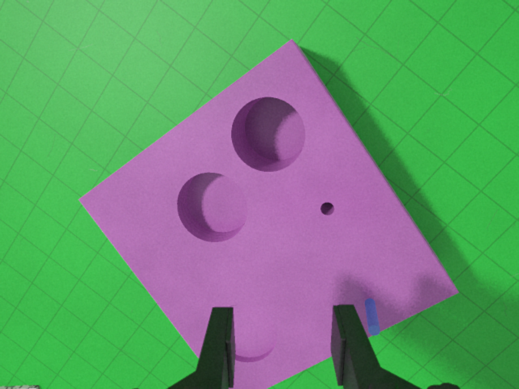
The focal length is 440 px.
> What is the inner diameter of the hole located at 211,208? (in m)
0.03 m
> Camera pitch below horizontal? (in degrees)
73°
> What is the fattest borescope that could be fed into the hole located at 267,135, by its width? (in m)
0.03 m
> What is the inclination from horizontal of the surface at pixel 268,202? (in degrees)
0°
